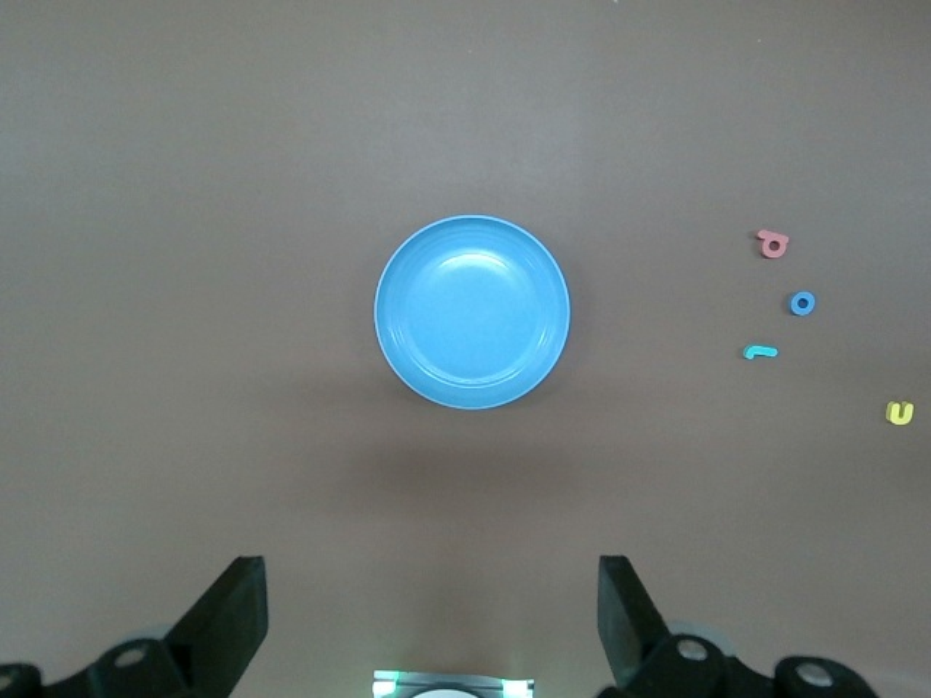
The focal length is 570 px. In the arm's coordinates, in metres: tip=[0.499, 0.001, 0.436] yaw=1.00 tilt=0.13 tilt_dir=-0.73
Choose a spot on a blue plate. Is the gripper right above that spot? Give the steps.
Blue plate: pixel (472, 311)
Where the gripper would land: (468, 323)
Gap right in the picture ≈ 0.003 m
Gap up in the picture ≈ 0.012 m
Picture right, in the arm's axes = (cos(yaw), sin(yaw)) = (cos(1.00), sin(1.00)) = (0.540, 0.841)
Picture up, in the arm's axes = (-sin(yaw), cos(yaw)) = (-0.841, 0.540)
Move = gap right × picture right + gap up × picture up = 0.003 × (0.540, 0.841) + 0.012 × (-0.841, 0.540) = (-0.008, 0.009) m
New position = tip + move = (0.499, 0.001) + (-0.008, 0.009) = (0.491, 0.010) m
Length of the move = √((-0.008)² + 0.009²) = 0.012 m
Lined up (within 0.02 m)? 0.012 < 0.02, so yes
